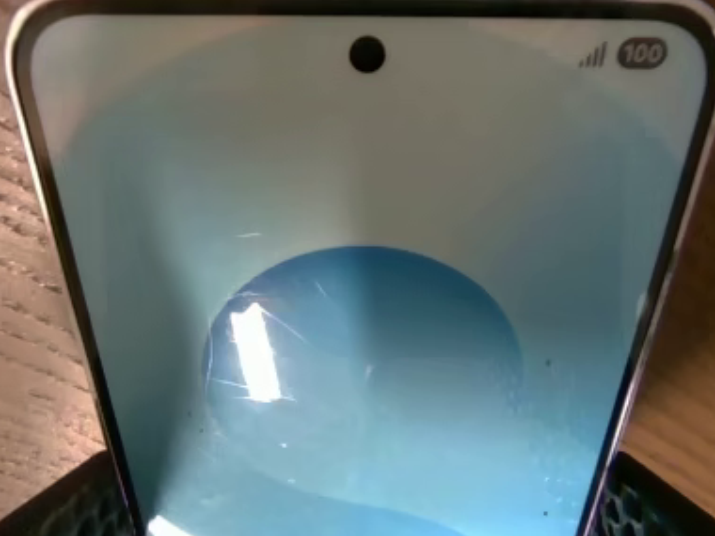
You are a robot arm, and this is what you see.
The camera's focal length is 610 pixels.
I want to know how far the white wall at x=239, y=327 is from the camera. No white wall in view
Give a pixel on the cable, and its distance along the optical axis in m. Not visible
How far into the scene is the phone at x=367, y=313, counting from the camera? 0.073 m
